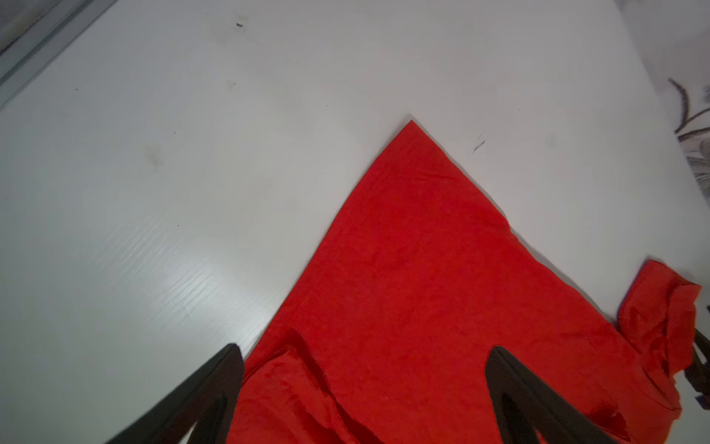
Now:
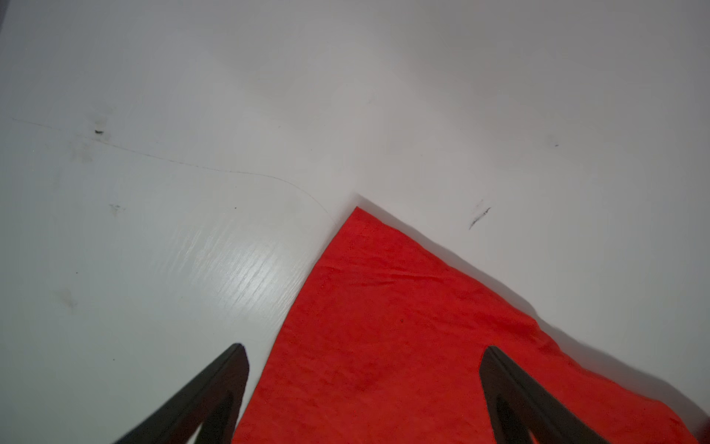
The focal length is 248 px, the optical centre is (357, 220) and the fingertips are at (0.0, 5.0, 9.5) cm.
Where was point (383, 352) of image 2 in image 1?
[412, 236]
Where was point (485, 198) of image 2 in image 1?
[482, 134]
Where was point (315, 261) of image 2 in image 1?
[376, 155]
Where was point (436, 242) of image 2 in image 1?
[455, 156]
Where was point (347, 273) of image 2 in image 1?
[397, 168]
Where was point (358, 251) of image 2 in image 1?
[408, 153]
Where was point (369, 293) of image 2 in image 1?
[410, 186]
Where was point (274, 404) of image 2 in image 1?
[322, 280]
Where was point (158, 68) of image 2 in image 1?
out of view
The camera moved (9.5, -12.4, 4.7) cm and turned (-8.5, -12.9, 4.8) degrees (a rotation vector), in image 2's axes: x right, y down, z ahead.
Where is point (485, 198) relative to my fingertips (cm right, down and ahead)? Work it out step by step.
Same point in image 1: (482, 134)
Lens distortion: small
With the camera's turn undone = (482, 134) rotated by (8.5, 12.9, -4.8) degrees = (565, 56)
Parallax in y = 56 - 198 = -142 px
Pixels from centre = 56 - 220 = -164 px
Depth = (focal length * move down - pixels from centre * move ahead) / parallax = (248 * (-12.4) - (-164) * 4.7) / (-142) = (-3075.2 - (-770.8)) / (-142) = -2304.4 / (-142) = 16.2 cm
Right of the camera = (x - centre x) * depth / focal length = (485 - 357) * 16.2 / 248 = 8.4 cm
Down from the camera = (y - centre y) * depth / focal length = (198 - 220) * 16.2 / 248 = -1.4 cm
Offset = (right, down, depth) - fingertips = (8.4, -1.4, 16.2) - (0.0, 5.0, 9.5) = (8.4, -6.4, 6.7) cm
Between the fingers? no
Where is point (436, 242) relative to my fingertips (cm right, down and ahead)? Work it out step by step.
Same point in image 1: (455, 156)
Lens distortion: small
With the camera's turn undone = (455, 156) rotated by (8.5, 12.9, -4.8) degrees = (527, 91)
Parallax in y = 91 - 242 = -151 px
Pixels from centre = 91 - 220 = -129 px
Depth = (focal length * move down - pixels from centre * move ahead) / parallax = (248 * (-12.4) - (-129) * 4.7) / (-151) = (-3075.2 - (-606.3)) / (-151) = -2468.9 / (-151) = 16.4 cm
Right of the camera = (x - centre x) * depth / focal length = (436 - 357) * 16.4 / 248 = 5.2 cm
Down from the camera = (y - centre y) * depth / focal length = (242 - 220) * 16.4 / 248 = 1.5 cm
Offset = (right, down, depth) - fingertips = (5.2, 1.5, 16.4) - (0.0, 5.0, 9.5) = (5.2, -3.5, 6.9) cm
Between the fingers? no
